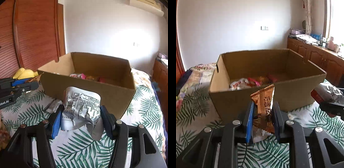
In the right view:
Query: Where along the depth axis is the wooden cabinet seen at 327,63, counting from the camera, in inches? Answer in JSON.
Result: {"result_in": 45.2}
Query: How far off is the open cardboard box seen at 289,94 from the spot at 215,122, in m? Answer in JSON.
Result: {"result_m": 0.214}
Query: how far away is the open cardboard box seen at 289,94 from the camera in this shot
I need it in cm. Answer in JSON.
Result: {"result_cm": 21.8}
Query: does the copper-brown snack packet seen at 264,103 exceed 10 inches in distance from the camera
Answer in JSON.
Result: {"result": false}
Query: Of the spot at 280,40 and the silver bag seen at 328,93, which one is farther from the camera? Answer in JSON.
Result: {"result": "spot at 280,40"}
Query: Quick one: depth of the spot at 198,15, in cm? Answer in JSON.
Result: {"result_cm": 119.1}
